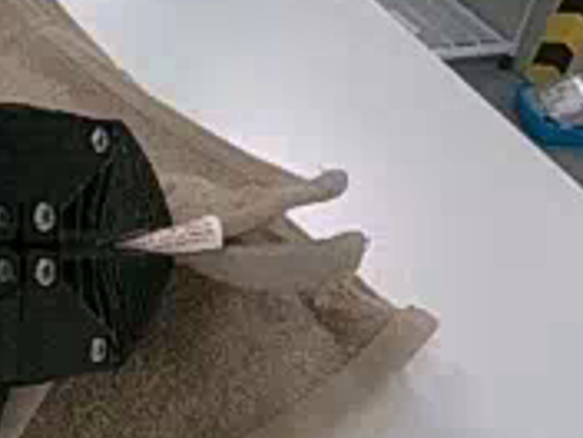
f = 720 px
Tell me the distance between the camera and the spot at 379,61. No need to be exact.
About 465mm from the camera.

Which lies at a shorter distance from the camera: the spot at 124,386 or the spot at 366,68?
Going with the spot at 124,386.

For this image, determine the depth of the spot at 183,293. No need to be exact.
It's roughly 275mm from the lens.

